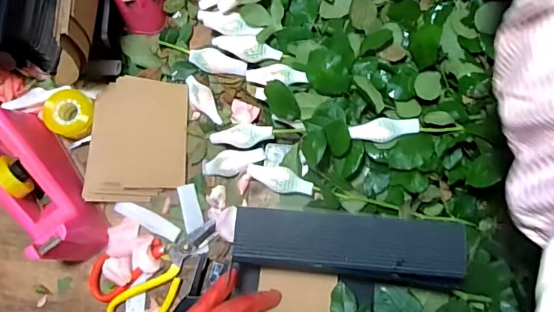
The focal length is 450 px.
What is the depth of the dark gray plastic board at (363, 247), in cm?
41.1
